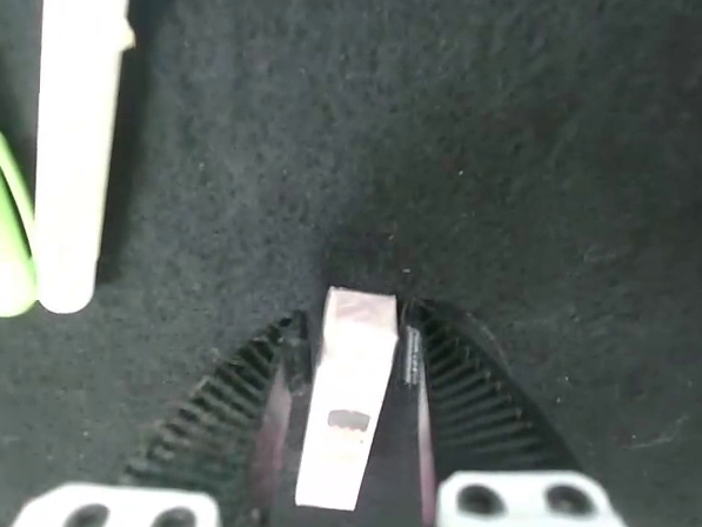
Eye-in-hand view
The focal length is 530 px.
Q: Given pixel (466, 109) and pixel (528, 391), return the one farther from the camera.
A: pixel (528, 391)
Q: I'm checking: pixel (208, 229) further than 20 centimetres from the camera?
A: No
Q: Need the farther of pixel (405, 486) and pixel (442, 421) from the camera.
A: pixel (405, 486)
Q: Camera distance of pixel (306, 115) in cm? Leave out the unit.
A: 10.1
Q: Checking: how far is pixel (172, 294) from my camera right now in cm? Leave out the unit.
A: 12.6
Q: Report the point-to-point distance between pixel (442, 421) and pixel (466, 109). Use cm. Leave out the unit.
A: 5.7
